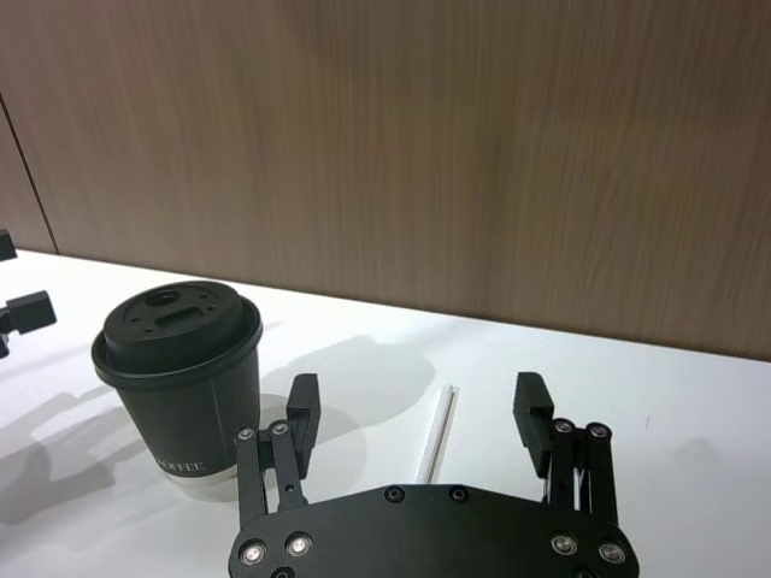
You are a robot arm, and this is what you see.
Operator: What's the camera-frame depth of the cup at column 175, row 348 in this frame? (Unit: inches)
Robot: 9.4 inches.
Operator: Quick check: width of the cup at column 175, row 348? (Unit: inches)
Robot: 3.2 inches.
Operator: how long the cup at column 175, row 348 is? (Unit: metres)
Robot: 0.119 metres.
